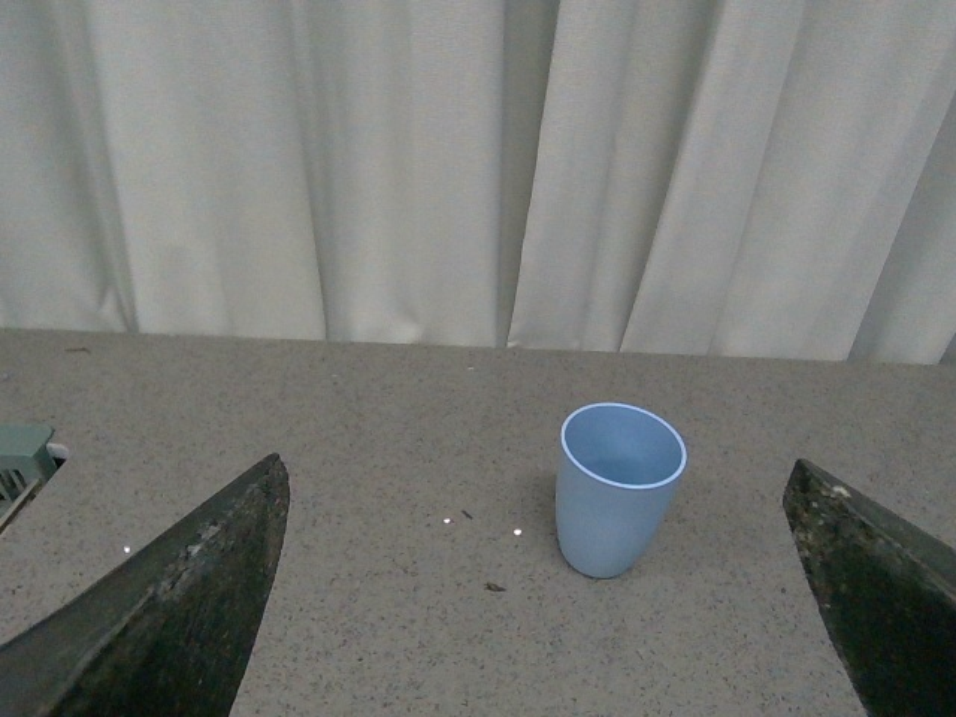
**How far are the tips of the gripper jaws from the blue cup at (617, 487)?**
Roughly 10.1 inches

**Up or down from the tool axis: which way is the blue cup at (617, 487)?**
Down

